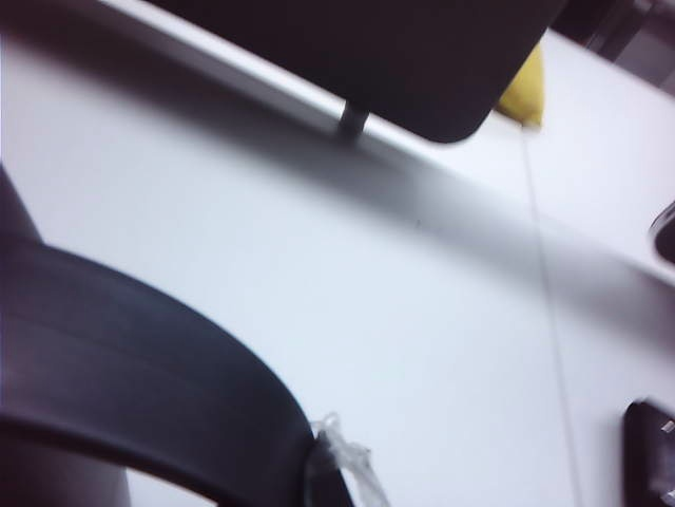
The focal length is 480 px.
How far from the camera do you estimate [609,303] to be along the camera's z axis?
42.4 centimetres

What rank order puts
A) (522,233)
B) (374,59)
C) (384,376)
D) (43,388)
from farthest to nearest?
(522,233) → (374,59) → (384,376) → (43,388)

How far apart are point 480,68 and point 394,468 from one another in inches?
11.89

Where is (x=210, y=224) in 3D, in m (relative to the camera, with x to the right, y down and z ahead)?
(-0.086, -0.018, 0.311)

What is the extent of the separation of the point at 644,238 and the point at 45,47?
23.79 inches

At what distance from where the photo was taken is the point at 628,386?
1.179ft

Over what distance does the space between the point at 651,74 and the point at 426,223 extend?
12.426ft

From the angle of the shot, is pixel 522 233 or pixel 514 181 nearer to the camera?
pixel 522 233

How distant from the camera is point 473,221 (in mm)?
429

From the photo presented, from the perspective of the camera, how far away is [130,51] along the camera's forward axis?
40.4 centimetres

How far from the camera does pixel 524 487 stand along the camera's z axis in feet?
0.88

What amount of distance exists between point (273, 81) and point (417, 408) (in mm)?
328

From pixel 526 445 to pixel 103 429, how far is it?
0.28 m

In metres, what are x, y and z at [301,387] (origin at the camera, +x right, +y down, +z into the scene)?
(-0.023, 0.073, 0.258)

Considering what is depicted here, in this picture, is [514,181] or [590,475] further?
[514,181]

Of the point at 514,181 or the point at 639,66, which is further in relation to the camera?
the point at 639,66

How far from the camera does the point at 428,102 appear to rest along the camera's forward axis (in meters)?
0.41

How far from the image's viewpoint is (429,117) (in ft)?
1.37

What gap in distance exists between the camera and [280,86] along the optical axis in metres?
0.46

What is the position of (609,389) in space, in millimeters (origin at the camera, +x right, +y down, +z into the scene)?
(193, 99, 350)

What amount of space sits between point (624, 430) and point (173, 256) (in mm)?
315

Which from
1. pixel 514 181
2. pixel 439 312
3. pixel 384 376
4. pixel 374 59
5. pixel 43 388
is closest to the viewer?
pixel 43 388

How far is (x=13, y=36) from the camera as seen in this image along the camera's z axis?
1.180 ft
